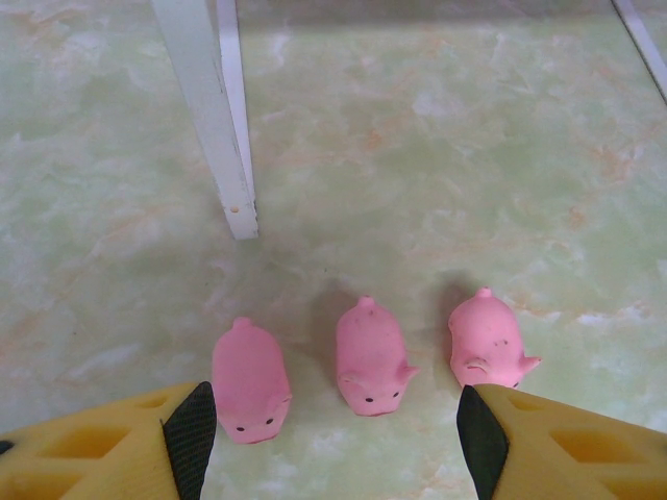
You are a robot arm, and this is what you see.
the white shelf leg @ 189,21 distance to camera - 9 cm
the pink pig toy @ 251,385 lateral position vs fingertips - left 3 cm
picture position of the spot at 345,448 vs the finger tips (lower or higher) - lower
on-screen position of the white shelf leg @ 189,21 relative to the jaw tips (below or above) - above
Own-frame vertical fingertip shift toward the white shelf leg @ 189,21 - up
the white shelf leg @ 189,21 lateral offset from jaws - left 3 cm
